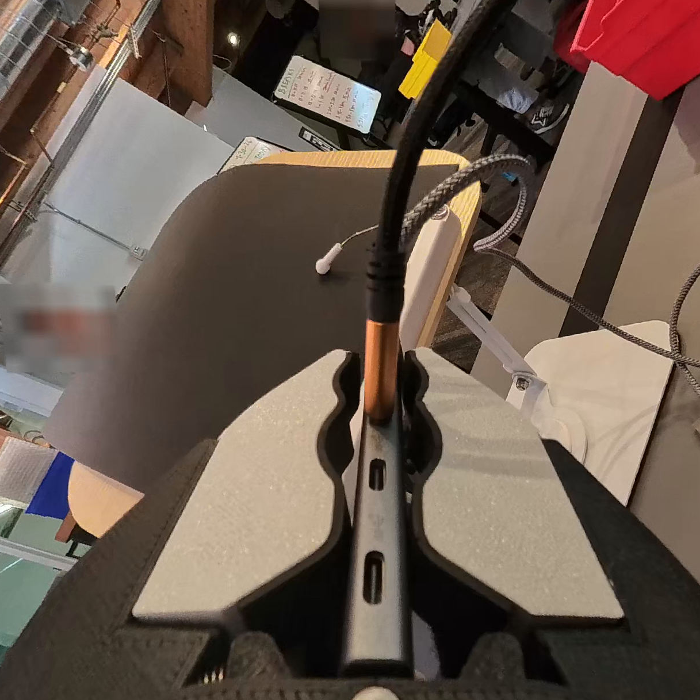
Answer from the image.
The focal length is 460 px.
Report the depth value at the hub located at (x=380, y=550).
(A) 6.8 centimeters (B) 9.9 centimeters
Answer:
A
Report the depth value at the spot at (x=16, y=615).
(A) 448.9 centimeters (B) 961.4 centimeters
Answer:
A
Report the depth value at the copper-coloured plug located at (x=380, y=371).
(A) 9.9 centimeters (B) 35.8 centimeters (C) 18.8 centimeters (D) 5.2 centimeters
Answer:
A
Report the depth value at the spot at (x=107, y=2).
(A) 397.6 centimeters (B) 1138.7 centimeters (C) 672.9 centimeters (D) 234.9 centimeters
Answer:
A
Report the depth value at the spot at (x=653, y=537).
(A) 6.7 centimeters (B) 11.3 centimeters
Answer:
A
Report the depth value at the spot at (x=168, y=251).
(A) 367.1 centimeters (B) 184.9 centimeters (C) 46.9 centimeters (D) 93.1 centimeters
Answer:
C
